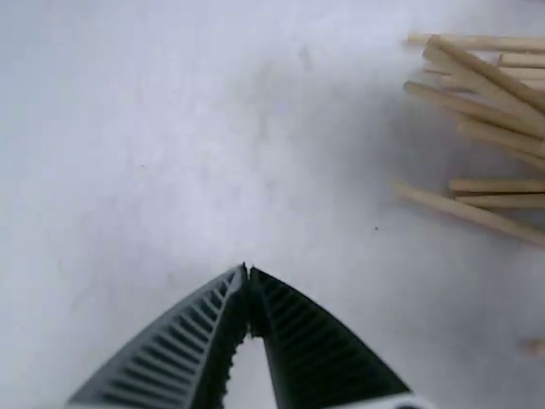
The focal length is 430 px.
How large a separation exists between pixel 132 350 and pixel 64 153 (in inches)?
5.71

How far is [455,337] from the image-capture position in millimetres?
156

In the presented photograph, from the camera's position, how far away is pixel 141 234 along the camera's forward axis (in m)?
0.192

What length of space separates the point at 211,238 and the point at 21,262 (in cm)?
9.3

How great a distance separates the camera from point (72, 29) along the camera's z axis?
232 mm

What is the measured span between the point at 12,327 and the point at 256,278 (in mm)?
132

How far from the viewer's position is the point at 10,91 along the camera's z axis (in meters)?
0.230

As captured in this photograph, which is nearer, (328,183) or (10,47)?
(328,183)

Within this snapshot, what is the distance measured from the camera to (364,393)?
3.42 inches

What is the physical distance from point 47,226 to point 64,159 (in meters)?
0.034

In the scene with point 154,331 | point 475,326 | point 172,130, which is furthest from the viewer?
point 172,130

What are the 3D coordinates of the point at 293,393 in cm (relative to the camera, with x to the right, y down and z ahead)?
(0.4, 3.8, 8.9)

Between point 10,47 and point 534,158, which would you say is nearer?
point 534,158

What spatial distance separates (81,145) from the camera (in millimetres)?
211

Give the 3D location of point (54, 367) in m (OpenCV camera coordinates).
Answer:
(-0.091, 0.068, 0.184)

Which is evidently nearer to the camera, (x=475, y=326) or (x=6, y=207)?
(x=475, y=326)

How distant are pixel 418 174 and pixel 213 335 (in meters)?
0.109

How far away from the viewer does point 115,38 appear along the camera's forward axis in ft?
0.736

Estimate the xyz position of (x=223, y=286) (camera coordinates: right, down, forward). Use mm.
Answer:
(-14, 23, 124)

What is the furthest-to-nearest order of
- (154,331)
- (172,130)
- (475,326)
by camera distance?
1. (172,130)
2. (475,326)
3. (154,331)

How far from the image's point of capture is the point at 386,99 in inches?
7.27

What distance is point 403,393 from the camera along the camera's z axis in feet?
0.283

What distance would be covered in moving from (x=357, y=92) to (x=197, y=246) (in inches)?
3.76
